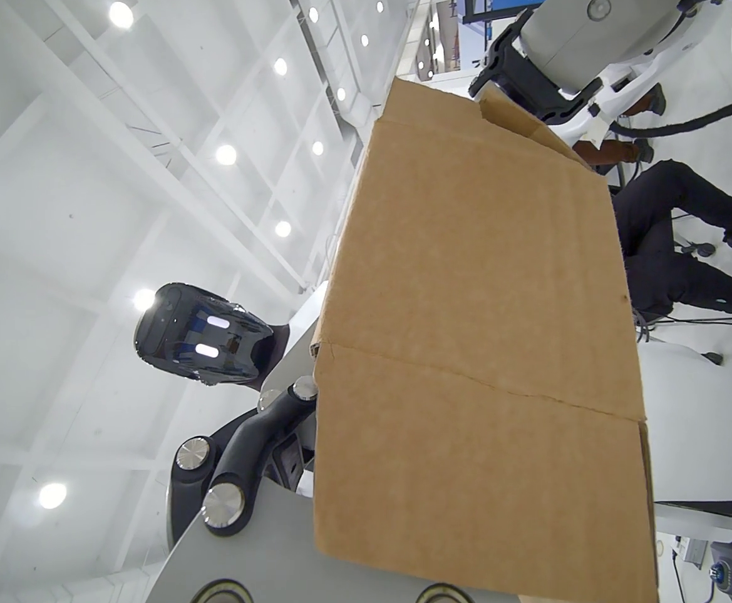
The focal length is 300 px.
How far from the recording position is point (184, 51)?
3.728 metres

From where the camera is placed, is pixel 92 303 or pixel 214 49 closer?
pixel 92 303

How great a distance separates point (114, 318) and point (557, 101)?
5031 millimetres

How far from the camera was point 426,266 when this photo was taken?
72 mm

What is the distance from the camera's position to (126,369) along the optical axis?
3944mm

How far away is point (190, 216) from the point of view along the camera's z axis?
160.43 inches

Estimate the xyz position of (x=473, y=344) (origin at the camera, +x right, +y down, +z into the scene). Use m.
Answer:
(0.022, 0.009, 0.065)

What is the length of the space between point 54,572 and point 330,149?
8.527 meters

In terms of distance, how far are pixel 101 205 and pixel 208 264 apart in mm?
1549

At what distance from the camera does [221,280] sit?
15.960ft

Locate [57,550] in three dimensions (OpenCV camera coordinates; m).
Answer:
(-4.259, 3.476, 3.499)

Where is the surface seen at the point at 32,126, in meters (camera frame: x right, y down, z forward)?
(-3.612, -1.902, 2.743)

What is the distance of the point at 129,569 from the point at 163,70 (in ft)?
24.087

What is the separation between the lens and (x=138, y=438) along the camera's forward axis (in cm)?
419.1

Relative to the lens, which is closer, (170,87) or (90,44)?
(90,44)

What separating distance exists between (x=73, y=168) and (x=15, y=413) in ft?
9.807

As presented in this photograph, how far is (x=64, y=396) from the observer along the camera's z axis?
3.404 meters

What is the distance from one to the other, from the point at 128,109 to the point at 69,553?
20.220ft

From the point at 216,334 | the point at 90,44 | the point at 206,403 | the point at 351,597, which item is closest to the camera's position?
the point at 351,597

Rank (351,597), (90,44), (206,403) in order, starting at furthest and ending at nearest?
1. (206,403)
2. (90,44)
3. (351,597)

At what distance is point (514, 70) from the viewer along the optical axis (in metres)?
0.124

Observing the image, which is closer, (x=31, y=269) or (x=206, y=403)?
(x=31, y=269)

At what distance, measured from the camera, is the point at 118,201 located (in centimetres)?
358.9
